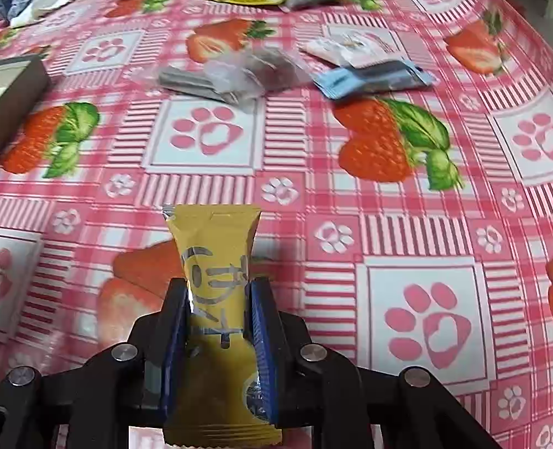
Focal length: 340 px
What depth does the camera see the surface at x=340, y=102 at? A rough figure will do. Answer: 0.23 meters
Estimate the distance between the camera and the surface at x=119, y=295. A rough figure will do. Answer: 0.16 meters
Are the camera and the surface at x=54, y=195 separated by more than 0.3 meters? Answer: no
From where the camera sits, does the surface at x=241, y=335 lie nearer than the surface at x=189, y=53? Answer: yes
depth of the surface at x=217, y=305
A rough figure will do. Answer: 0.11 meters
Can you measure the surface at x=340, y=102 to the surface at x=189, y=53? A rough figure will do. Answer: 0.14 meters
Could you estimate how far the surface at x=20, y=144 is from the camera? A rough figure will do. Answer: 0.21 meters
